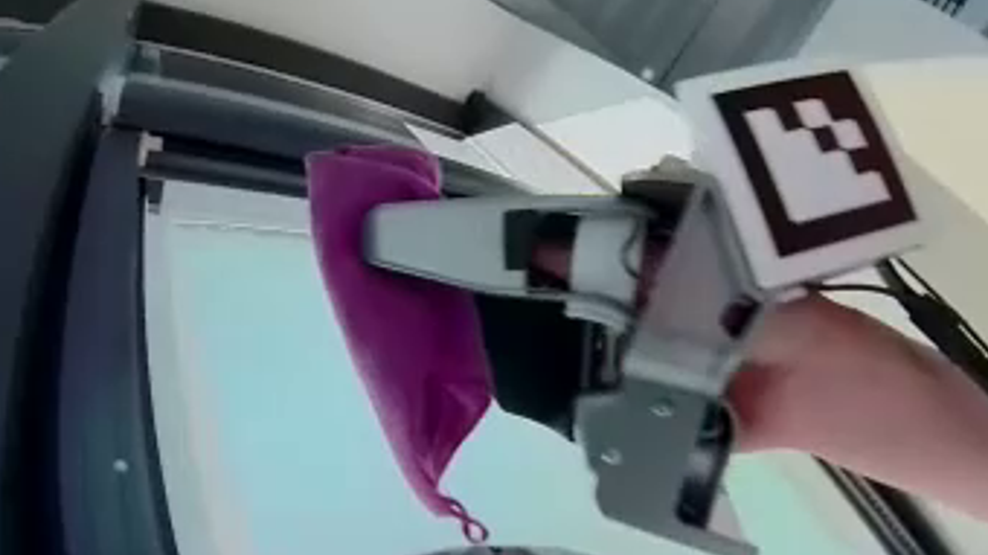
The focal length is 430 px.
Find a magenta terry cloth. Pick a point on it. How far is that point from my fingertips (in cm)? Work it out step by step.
Where the fingertips would meet: pixel (522, 526), depth ~ 11.0 cm
Magenta terry cloth: pixel (411, 332), depth ~ 16.4 cm
Forward = object depth - fingertip depth = 16.4 - 11.0 = 5.4 cm
Right of the fingertips ~ -3.9 cm
Down from the fingertips ~ -5.1 cm
Distance = sqrt(forward**2 + right**2 + down**2) = sqrt(5.4**2 + (-3.9)**2 + (-5.1)**2) = 8.4 cm
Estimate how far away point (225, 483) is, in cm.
21.2
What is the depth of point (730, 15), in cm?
178.2
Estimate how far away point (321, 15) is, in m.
0.90
